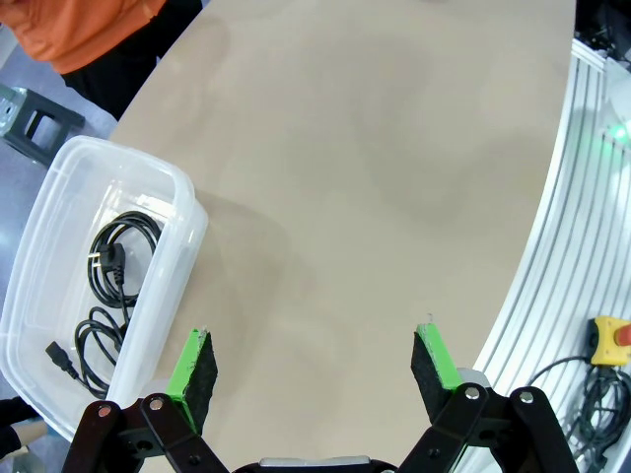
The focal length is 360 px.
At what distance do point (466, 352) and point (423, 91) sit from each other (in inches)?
13.28

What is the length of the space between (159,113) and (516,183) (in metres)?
0.508

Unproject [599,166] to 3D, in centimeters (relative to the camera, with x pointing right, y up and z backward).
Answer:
(56.3, 15.1, -53.1)

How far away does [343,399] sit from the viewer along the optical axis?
38.2cm

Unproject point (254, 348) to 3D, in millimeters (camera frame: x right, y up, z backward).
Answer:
(-70, -124, -403)

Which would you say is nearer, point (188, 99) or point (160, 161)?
point (160, 161)

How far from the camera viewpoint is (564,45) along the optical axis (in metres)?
0.427

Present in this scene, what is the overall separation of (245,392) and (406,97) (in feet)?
1.400

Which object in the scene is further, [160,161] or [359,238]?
[359,238]

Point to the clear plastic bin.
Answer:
(159, 170)

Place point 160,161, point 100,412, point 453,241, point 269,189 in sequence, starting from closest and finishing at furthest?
point 100,412 → point 160,161 → point 453,241 → point 269,189

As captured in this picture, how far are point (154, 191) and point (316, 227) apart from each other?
21.6cm

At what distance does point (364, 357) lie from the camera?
38.8 cm

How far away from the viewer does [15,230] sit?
59.83 inches

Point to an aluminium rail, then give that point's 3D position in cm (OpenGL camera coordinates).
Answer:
[582, 247], at (47.9, -0.9, -51.3)

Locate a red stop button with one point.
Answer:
(608, 340)

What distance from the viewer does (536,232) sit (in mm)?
525

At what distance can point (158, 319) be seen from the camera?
1.181 ft

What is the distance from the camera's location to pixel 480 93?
1.401 feet

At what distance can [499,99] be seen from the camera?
1.388ft
